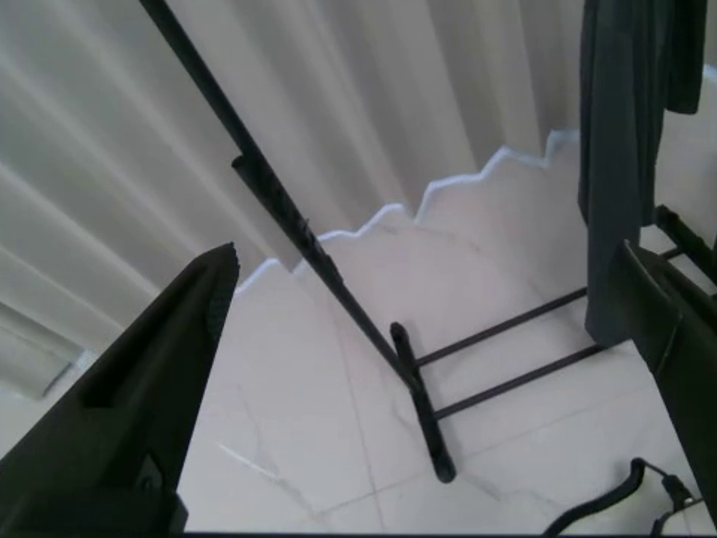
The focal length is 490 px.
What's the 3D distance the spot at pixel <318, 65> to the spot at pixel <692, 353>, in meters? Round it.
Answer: approx 1.14m
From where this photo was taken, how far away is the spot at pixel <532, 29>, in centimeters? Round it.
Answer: The camera is 117cm from the spot at pixel <532, 29>.
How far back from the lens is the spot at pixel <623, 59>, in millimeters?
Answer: About 553mm from the camera.
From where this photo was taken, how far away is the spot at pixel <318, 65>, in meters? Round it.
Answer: I'd say 1.15m.
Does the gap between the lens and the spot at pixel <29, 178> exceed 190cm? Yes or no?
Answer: No
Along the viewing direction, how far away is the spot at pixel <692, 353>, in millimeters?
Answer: That's 153mm.
